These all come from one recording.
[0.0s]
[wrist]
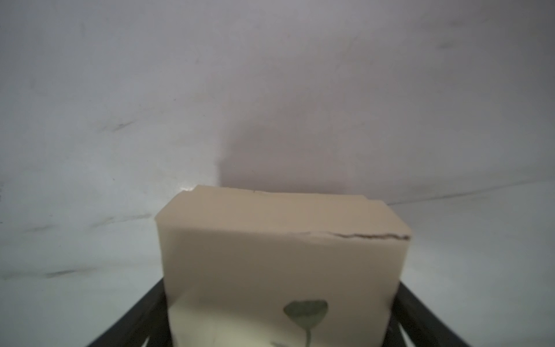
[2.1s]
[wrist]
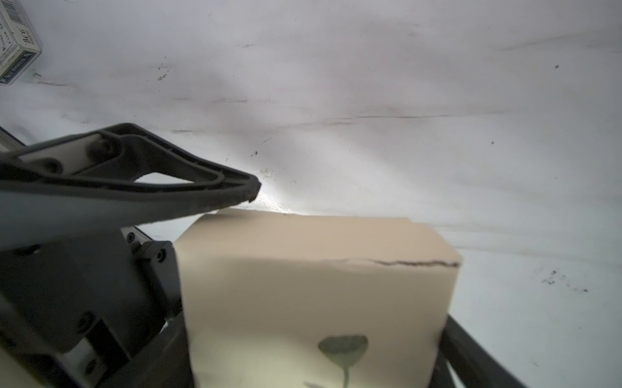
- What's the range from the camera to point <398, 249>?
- ~71 mm
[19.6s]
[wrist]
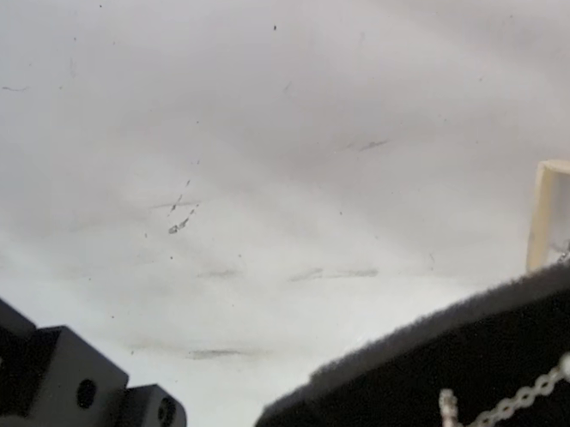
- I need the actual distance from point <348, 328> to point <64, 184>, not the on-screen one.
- ~191 mm
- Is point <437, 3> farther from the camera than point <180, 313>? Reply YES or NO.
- NO
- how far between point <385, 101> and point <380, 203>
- ~42 mm
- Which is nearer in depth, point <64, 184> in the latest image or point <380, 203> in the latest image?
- Point <380, 203> in the latest image
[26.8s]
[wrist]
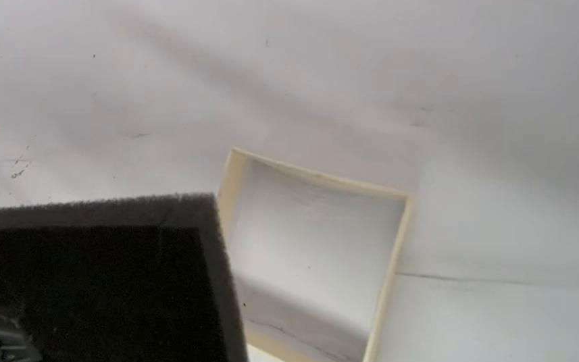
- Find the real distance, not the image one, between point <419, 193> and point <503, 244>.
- ~38 mm
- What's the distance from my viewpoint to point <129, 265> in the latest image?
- ~97 mm
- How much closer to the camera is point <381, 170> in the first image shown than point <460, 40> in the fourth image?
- 151 mm
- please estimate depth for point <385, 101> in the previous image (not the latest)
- ~247 mm
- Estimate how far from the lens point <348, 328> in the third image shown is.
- ~262 mm
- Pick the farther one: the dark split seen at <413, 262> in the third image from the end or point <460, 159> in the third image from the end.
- Point <460, 159> in the third image from the end
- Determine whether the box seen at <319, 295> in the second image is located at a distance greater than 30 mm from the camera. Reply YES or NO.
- YES
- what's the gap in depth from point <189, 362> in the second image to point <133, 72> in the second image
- ~191 mm
